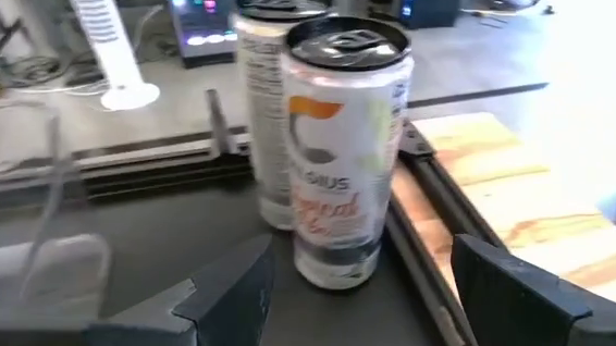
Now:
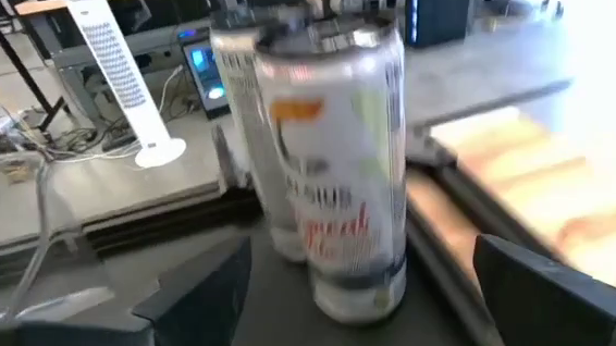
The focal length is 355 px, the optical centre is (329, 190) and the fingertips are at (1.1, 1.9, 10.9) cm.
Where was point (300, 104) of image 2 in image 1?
[319, 106]
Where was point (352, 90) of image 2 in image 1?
[364, 100]
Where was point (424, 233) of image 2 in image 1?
[398, 217]
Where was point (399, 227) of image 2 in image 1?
[382, 214]
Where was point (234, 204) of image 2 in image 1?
[222, 168]
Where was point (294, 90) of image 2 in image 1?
[314, 92]
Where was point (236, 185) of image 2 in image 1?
[227, 151]
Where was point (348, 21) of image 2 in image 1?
[370, 37]
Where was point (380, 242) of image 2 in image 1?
[364, 225]
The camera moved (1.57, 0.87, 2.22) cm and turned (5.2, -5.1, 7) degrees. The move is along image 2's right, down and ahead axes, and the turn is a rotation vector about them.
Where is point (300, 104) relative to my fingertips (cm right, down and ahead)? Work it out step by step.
Match in image 1: (319, 106)
Lens distortion: small
Corrected for the turn = (319, 106) rotated by (-5.2, 5.1, -7) degrees = (342, 139)
Disparity in x = 342 − 300 = 42 px
Pixels from centre = 342 − 329 = 13 px
Depth = (focal length × move right − pixels from centre × move ahead) ÷ disparity = (355 × 1.57 − 13 × 2.22) ÷ 42 = (557.35 − 28.86) ÷ 42 = 528.49 ÷ 42 = 12.6 cm
Right of the camera = (x − centre x) × depth ÷ focal length = (300 − 329) × 12.6 ÷ 355 = -1.0 cm
Down from the camera = (y − centre y) × depth ÷ focal length = (104 − 190) × 12.6 ÷ 355 = -3.1 cm
Offset = (right, down, depth) − fingertips = (-1.0, -3.1, 12.6) − (1.1, 1.9, 10.9) = (-2.1, -5.0, 1.7) cm
Between the fingers? no
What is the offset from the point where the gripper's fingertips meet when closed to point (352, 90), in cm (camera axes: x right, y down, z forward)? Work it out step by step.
Match in image 1: (364, 100)
Lens distortion: small
Corrected for the turn = (364, 100) rotated by (-5.2, 5.1, -7) degrees = (386, 127)
Disparity in y = 127 − 90 = 37 px
Pixels from centre = 127 − 190 = -63 px
Depth = (focal length × move down − pixels from centre × move ahead) ÷ disparity = (355 × 0.87 − (-63) × 2.22) ÷ 37 = (308.85 − (-139.86)) ÷ 37 = 448.71 ÷ 37 = 12.1 cm
Right of the camera = (x − centre x) × depth ÷ focal length = (352 − 329) × 12.1 ÷ 355 = 0.8 cm
Down from the camera = (y − centre y) × depth ÷ focal length = (90 − 190) × 12.1 ÷ 355 = -3.4 cm
Offset = (right, down, depth) − fingertips = (0.8, -3.4, 12.1) − (1.1, 1.9, 10.9) = (-0.3, -5.3, 1.2) cm
Between the fingers? no
